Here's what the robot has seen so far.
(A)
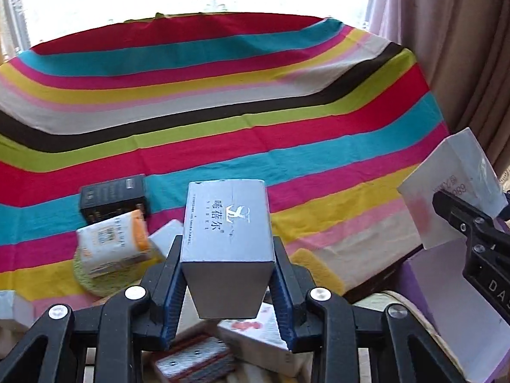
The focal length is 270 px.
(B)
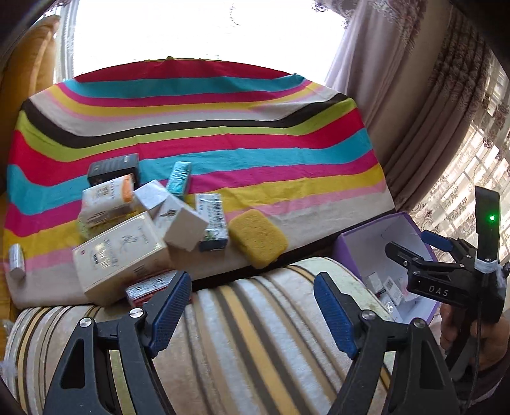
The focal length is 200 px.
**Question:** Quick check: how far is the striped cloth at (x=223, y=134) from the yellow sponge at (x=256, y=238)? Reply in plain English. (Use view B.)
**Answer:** About 294 mm apart.

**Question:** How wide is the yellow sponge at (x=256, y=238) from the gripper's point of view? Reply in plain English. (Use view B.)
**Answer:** It's about 68 mm across.

